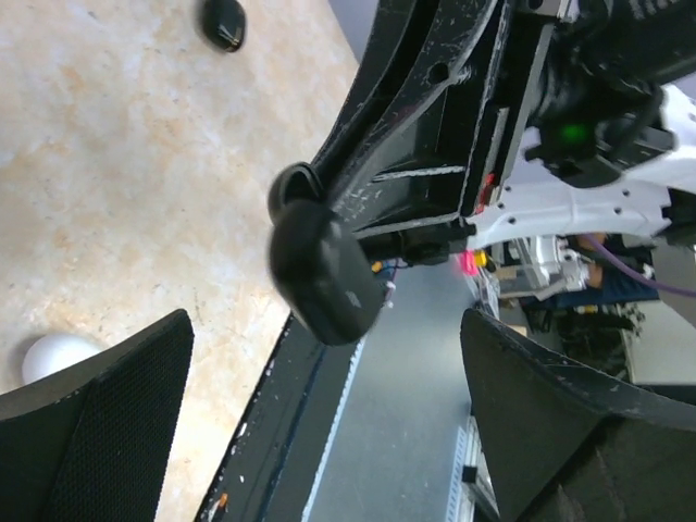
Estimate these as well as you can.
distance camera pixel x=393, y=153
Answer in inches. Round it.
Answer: about 7in
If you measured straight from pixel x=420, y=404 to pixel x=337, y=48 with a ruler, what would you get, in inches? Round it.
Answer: about 21in
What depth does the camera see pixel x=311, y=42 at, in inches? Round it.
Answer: about 23in
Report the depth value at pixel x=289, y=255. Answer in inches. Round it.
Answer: about 5in
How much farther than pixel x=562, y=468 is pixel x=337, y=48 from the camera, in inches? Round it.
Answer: about 22in
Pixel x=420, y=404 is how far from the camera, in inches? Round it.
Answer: about 28in
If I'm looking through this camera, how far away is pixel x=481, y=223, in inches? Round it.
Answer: about 20in
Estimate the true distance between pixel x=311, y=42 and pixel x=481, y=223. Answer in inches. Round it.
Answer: about 12in
